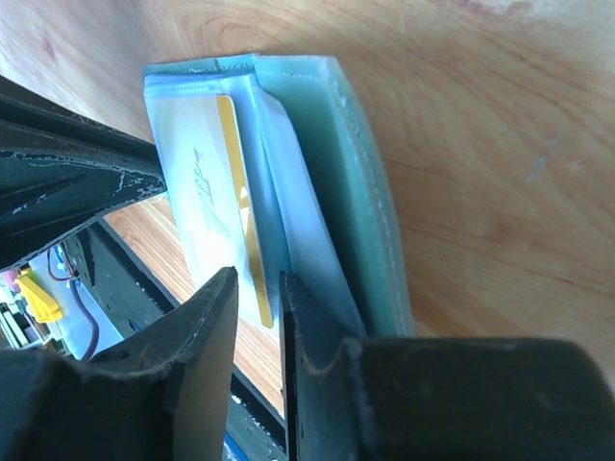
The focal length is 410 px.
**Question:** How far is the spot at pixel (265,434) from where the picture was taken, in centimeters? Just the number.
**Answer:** 24.5

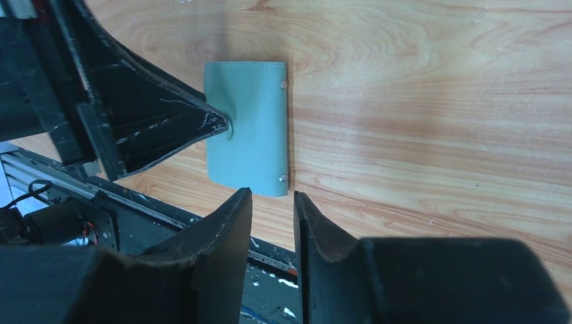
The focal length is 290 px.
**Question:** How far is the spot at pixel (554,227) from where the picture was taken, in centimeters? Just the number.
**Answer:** 15.9

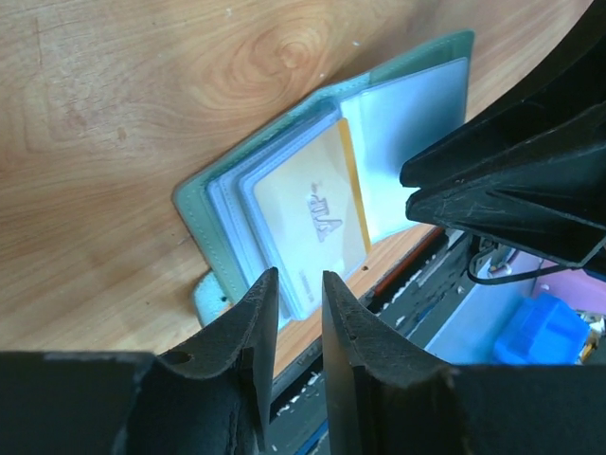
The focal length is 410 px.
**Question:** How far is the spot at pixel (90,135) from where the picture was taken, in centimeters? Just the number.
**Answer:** 11.7

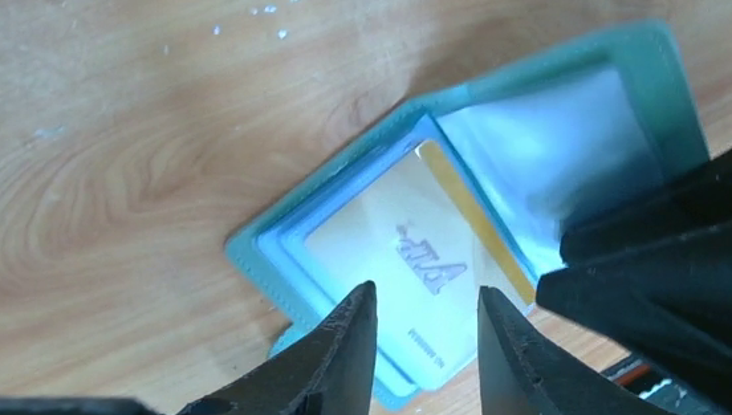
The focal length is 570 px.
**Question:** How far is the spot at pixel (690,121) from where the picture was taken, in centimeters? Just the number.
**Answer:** 16.3

